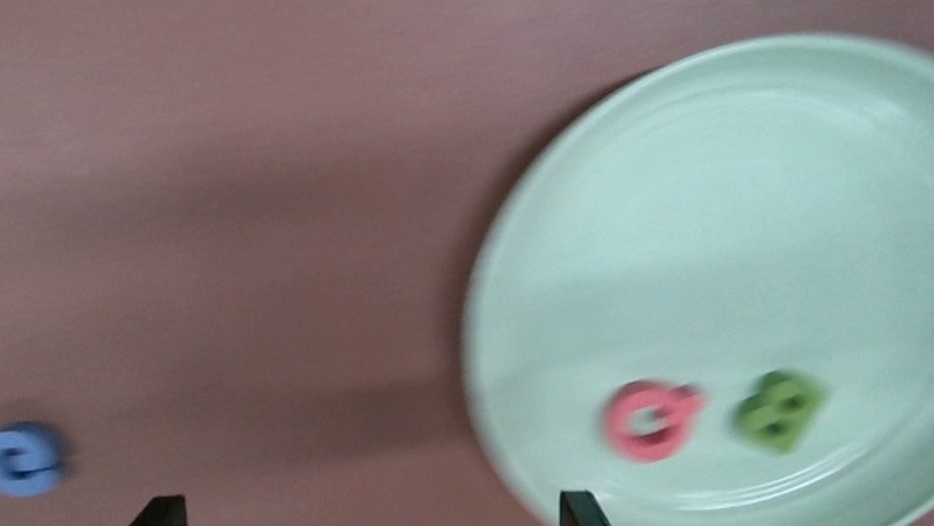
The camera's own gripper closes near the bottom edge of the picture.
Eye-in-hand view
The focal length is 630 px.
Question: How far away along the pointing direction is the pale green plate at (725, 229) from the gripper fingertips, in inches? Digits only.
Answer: 2.8

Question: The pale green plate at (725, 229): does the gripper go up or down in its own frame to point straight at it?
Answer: up

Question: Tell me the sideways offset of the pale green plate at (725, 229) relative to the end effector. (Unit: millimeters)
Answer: right: 124

